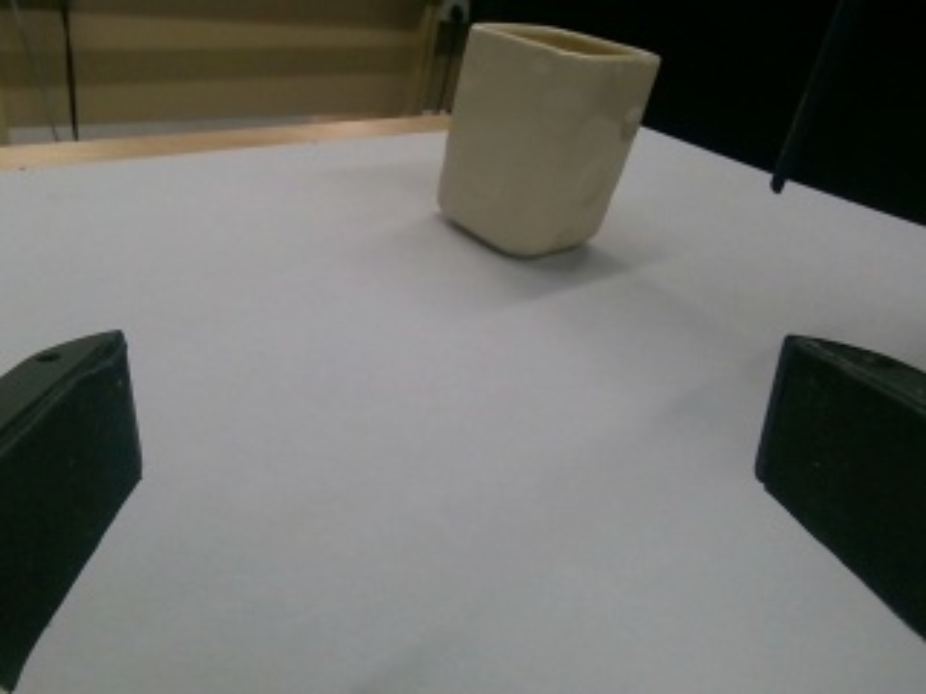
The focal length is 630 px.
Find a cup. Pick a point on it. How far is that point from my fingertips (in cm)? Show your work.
Where the fingertips would meet: at (438, 358), depth ≈ 11.2 cm
Cup: at (545, 137), depth ≈ 31.0 cm
Forward = object depth − fingertip depth = 31.0 − 11.2 = 19.8 cm
Right of the fingertips ≈ 7.1 cm
Down from the fingertips ≈ -10.6 cm
Distance = √(forward² + right² + down²) = √(19.8² + 7.1² + (-10.6)²) = 23.6 cm
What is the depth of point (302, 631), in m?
0.159
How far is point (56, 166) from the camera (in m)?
0.367
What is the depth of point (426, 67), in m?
1.936
